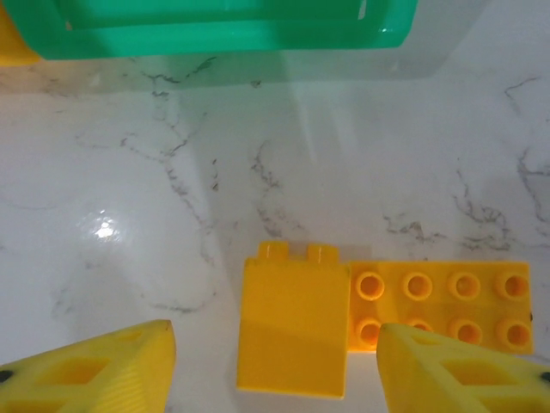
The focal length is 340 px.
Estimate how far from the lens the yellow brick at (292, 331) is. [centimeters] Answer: approximately 9.8 centimeters
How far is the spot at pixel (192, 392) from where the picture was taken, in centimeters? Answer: approximately 13.0 centimeters
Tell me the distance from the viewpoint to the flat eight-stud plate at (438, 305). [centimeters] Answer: approximately 11.6 centimeters
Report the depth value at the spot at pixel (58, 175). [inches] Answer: approximately 5.4 inches
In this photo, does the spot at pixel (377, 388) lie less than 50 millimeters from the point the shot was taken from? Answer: no
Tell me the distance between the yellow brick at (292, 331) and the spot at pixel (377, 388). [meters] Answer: approximately 0.054 meters
